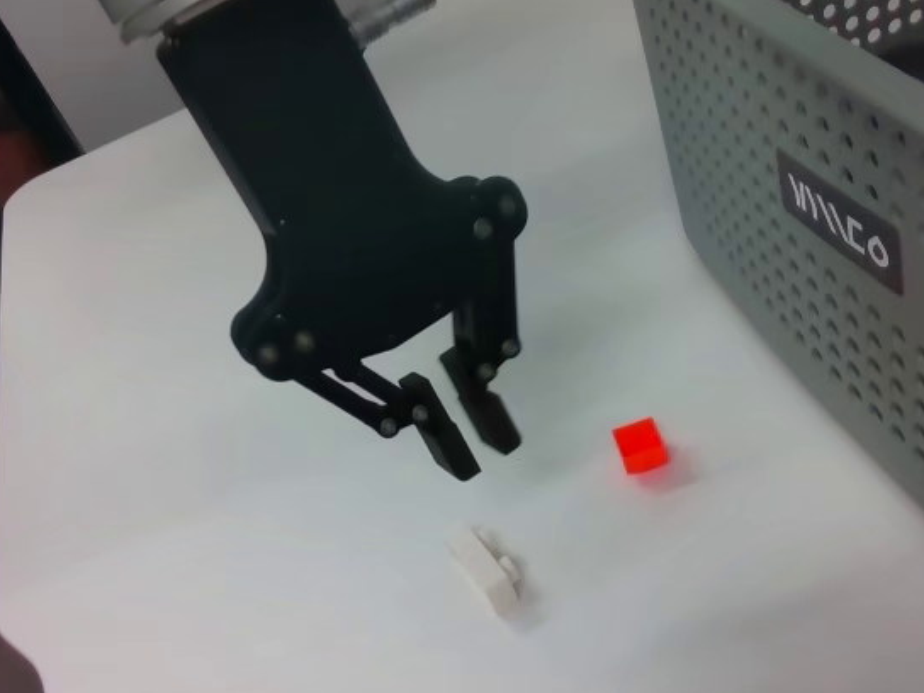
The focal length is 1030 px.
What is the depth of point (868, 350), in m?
0.30
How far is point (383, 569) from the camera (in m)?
0.39
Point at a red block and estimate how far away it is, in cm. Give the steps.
Pixel: (644, 452)
Opposite edges: (634, 424), (649, 469)
Size in pixels = √((649 − 634)² + (469 − 424)²) = 47 px
Physical size ≈ 1.7 cm
Depth = focal length × physical size ÷ size in pixels = 1030 × 1.7 ÷ 47 = 37.3 cm
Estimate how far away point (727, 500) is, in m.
0.36
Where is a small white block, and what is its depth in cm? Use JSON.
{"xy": [471, 554], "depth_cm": 37.4}
